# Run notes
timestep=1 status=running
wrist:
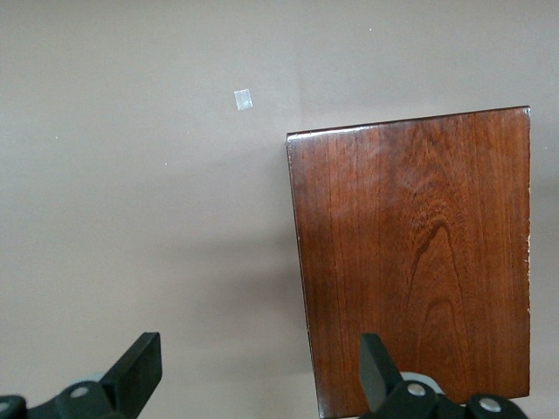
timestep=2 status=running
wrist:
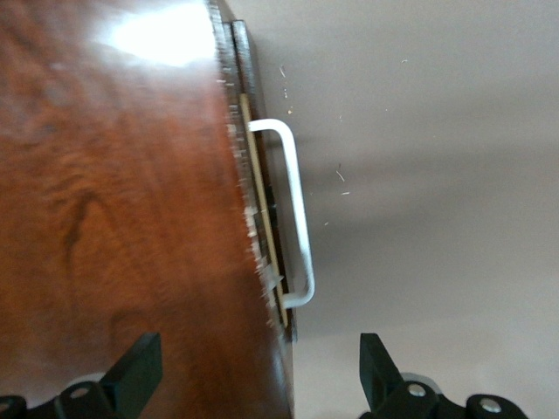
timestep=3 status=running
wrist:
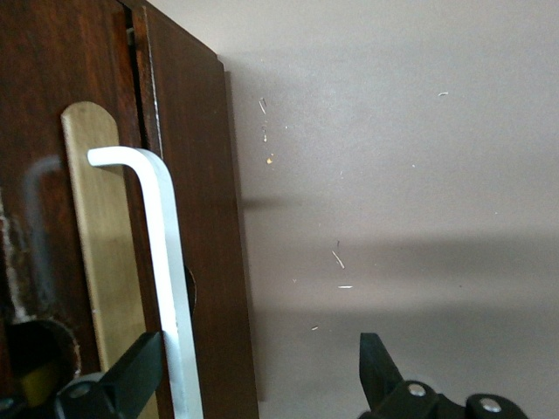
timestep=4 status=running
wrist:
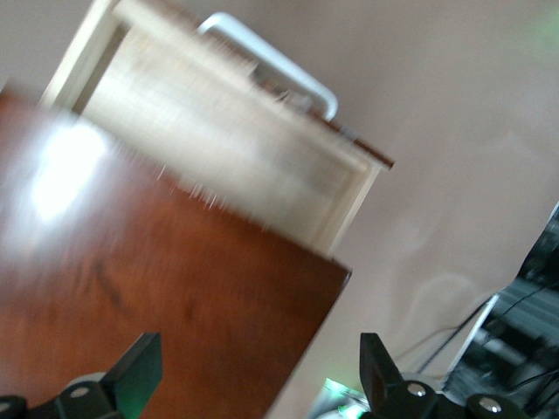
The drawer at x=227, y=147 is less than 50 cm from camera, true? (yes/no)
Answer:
yes
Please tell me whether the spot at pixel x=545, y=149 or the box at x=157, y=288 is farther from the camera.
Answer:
the spot at pixel x=545, y=149
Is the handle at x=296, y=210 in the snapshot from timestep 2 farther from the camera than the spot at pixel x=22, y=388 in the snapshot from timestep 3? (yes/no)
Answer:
yes
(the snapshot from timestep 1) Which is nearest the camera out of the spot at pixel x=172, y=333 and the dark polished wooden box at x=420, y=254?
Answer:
the dark polished wooden box at x=420, y=254
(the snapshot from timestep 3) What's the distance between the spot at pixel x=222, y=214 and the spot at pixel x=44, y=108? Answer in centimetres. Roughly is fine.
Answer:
about 15 cm
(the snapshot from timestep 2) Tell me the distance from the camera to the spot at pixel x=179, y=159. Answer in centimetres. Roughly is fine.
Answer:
about 21 cm
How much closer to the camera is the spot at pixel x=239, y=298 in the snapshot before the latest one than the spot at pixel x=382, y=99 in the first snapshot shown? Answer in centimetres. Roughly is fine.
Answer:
26 cm
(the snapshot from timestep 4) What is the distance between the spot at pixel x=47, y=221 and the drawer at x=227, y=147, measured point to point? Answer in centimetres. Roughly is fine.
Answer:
about 19 cm
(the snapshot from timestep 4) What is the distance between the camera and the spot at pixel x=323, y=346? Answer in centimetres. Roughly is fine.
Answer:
about 62 cm
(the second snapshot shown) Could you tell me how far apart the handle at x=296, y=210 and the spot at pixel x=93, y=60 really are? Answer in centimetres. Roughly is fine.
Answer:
about 18 cm
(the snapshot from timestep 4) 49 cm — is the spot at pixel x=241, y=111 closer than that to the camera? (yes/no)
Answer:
yes
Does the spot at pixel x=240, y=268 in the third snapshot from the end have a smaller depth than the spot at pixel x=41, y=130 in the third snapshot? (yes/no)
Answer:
no
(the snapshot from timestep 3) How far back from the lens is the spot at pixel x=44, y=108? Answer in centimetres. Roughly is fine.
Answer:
about 12 cm
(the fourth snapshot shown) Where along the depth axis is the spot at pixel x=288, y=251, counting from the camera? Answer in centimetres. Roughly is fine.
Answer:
about 34 cm
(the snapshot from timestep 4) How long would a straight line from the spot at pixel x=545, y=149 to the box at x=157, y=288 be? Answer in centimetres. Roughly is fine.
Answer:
about 78 cm
